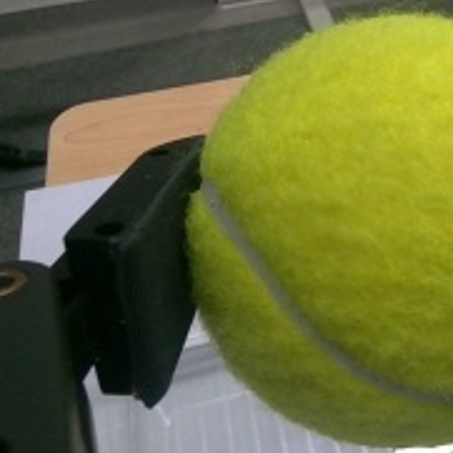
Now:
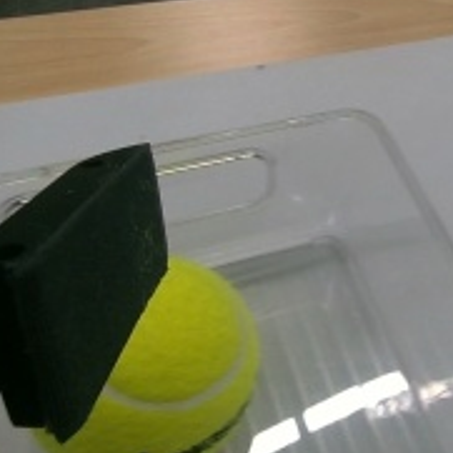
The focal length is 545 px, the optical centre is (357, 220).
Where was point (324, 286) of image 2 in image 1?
hidden
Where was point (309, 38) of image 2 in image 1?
hidden
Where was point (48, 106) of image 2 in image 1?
hidden
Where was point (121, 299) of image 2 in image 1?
on the gripper
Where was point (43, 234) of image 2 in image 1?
on the gripper
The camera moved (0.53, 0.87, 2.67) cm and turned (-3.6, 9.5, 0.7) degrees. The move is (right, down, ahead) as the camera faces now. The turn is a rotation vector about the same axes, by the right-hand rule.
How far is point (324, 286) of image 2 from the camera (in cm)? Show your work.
Match in image 1: hidden, so can't triangulate
Estimated depth ≈ 22.8 cm
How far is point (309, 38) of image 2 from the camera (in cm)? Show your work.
Match in image 1: hidden, so can't triangulate
Estimated depth ≈ 36.2 cm
